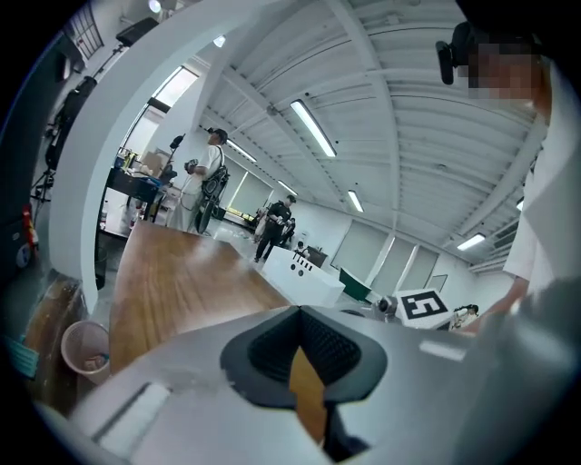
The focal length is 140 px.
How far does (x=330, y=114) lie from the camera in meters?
1.689

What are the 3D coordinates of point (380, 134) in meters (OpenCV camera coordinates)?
(1.292, -1.514, 1.591)

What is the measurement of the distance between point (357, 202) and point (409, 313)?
3832 mm

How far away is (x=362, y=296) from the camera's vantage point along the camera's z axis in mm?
3632

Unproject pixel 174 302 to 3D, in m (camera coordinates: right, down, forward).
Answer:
(-0.306, 0.173, 0.261)

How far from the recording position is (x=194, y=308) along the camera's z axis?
0.288 meters

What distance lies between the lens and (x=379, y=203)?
11.436 feet

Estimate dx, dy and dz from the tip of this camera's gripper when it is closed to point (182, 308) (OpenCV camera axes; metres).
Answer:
(-0.291, 0.131, 0.152)

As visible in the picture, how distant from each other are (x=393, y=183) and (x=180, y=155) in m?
6.245

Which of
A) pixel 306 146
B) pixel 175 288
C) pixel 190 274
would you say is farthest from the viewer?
pixel 306 146

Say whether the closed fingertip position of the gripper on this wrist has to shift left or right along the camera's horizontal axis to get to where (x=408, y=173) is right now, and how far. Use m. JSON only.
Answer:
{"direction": "right", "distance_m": 2.025}

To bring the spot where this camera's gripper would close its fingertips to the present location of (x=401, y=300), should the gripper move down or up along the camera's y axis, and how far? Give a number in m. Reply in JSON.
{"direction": "down", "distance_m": 0.039}

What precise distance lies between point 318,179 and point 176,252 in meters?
4.269

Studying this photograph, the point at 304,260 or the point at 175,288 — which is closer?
the point at 175,288

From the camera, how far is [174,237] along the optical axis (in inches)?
21.57

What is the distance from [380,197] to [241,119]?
4049mm

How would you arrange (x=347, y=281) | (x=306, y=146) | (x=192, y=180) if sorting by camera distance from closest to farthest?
(x=192, y=180) → (x=306, y=146) → (x=347, y=281)

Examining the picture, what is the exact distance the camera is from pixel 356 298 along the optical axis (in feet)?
12.177

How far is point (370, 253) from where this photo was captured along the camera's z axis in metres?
4.094

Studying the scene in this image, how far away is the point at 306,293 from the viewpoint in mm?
2098

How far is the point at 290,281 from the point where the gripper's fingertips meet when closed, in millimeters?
2316

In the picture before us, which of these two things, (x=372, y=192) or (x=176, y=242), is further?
(x=372, y=192)

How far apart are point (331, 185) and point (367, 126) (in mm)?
2252

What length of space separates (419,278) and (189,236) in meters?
5.194

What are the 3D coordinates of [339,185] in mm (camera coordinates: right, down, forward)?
(1328, -1463, 3814)

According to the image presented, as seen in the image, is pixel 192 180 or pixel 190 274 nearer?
pixel 190 274

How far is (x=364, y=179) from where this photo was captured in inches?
115.12
